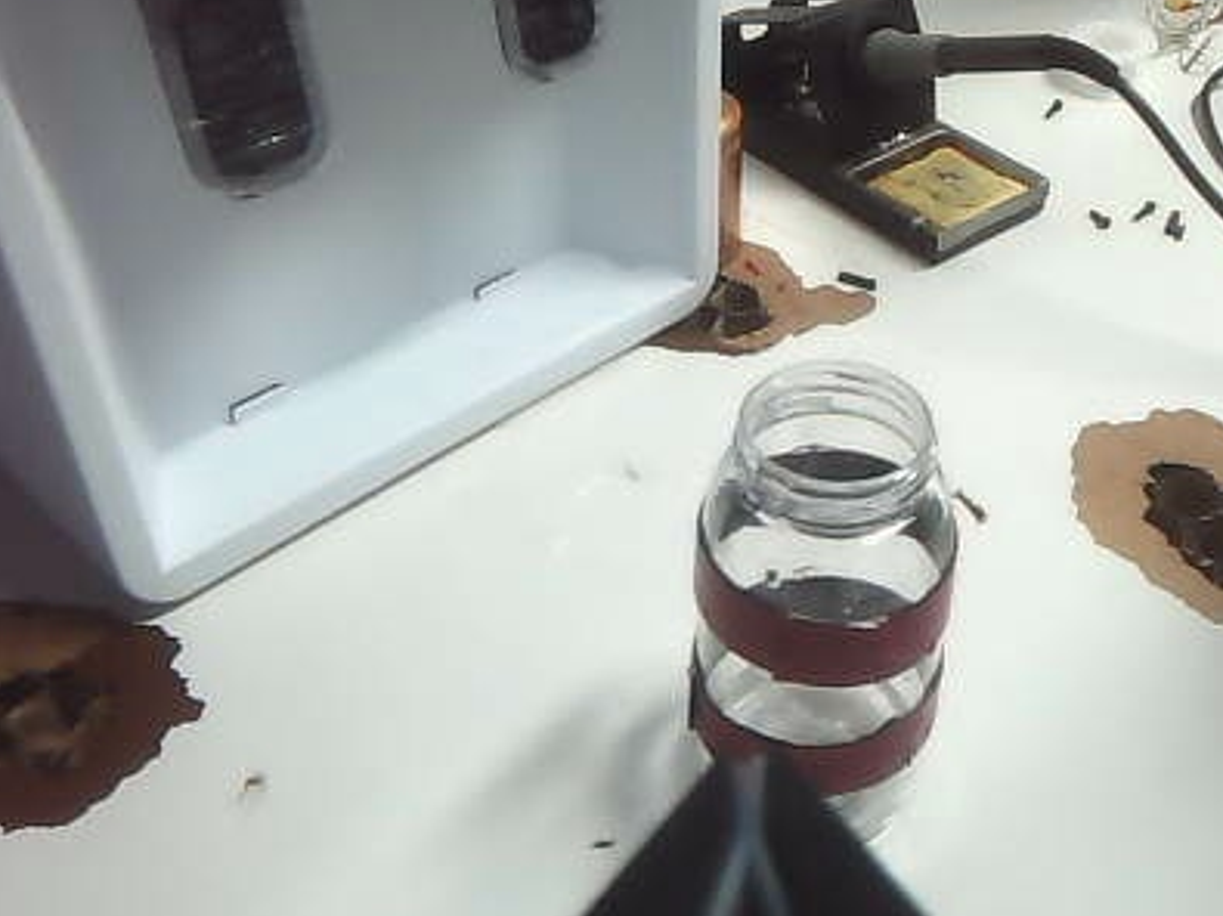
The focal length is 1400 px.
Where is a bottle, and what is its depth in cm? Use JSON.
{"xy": [825, 521], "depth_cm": 29.3}
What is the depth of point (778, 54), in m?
0.595
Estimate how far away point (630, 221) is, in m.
0.519
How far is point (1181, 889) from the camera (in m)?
0.358
